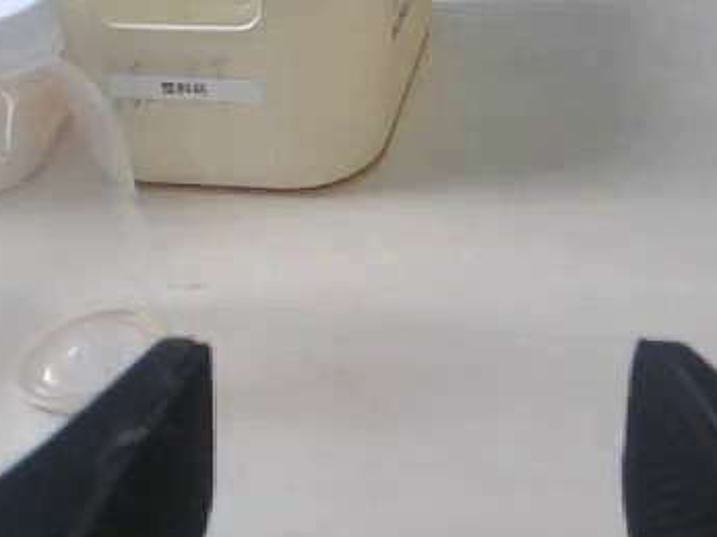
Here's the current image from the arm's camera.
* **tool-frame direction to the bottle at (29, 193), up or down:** down
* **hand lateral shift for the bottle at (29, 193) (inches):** 4.9 to the left
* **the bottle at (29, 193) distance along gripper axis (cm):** 20.2
